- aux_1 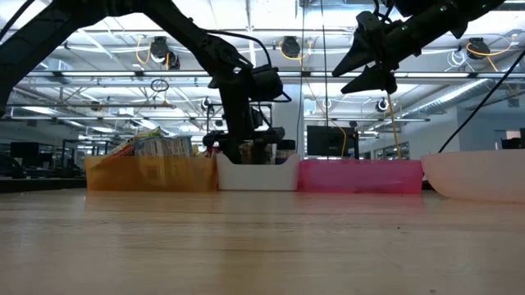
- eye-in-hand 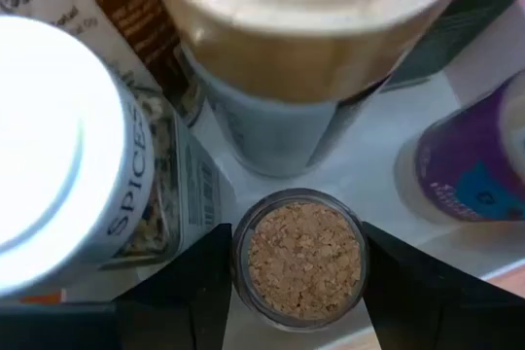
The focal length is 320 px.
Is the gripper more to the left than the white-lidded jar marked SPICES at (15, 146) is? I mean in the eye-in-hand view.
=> no
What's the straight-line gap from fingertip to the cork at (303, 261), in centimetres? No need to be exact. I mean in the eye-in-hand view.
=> 3 centimetres away.
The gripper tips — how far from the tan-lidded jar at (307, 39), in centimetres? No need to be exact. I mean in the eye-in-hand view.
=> roughly 7 centimetres
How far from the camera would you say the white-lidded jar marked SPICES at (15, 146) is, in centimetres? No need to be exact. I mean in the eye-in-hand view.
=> Maybe 5 centimetres.
